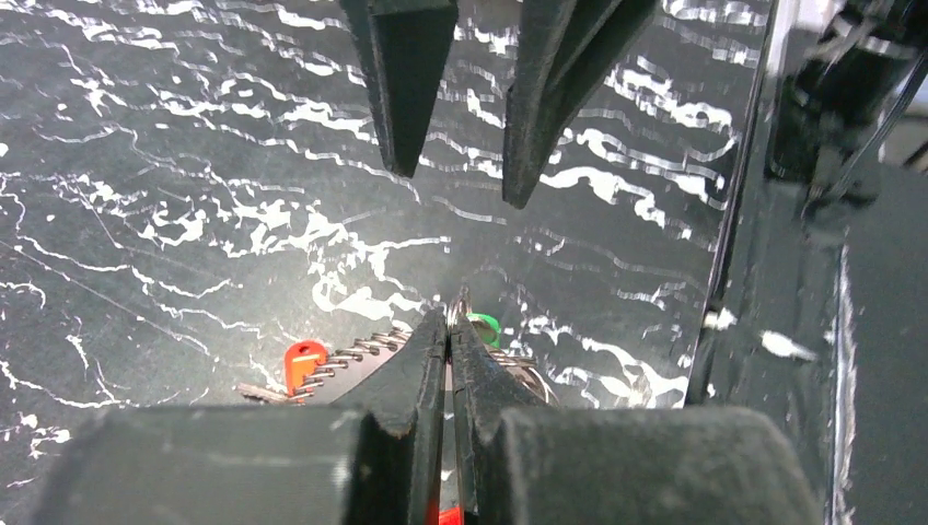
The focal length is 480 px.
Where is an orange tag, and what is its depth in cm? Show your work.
Pixel: (304, 356)
Edges: (286, 377), (318, 342)
Span in pixels = √((318 − 286)² + (377 − 342)²) = 47 px
True span ≈ 2.5 cm
Distance = focal length × true span ÷ span in pixels = 480 × 2.5 ÷ 47 = 25.5 cm
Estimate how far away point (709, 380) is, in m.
0.255
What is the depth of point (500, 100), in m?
0.380
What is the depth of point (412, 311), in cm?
27.6
